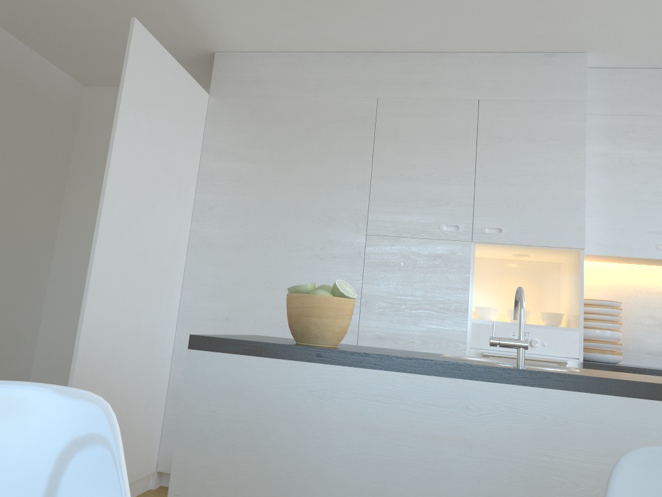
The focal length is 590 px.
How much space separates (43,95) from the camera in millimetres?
4180

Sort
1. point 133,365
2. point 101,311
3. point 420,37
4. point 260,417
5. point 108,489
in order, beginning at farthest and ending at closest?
point 420,37, point 133,365, point 101,311, point 260,417, point 108,489

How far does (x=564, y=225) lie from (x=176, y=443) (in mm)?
2445

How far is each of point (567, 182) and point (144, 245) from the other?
92.1 inches

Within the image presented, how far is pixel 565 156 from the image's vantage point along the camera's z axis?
3.29 metres

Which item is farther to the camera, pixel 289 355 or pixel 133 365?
pixel 133 365

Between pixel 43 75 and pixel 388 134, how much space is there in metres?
2.58

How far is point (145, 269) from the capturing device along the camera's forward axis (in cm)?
313

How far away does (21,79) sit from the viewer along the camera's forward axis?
3.95 metres

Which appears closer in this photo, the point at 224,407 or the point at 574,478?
the point at 574,478

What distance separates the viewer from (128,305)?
299 cm

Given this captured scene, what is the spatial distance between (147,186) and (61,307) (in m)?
1.84

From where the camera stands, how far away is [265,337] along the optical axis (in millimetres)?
2045

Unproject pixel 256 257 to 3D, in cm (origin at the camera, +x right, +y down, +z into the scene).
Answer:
(-45, 5, 353)

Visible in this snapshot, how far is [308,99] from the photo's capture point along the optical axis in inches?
143

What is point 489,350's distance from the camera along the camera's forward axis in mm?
3257

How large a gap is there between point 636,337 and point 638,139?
1.21 meters

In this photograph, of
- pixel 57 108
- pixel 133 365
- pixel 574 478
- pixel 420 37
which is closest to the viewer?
pixel 574 478

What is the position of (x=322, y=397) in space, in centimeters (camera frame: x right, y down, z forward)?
(-2, 39, 156)

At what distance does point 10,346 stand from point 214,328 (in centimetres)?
165

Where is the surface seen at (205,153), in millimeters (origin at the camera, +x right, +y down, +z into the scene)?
(-800, -602, 3695)

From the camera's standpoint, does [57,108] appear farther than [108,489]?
Yes

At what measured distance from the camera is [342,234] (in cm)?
346
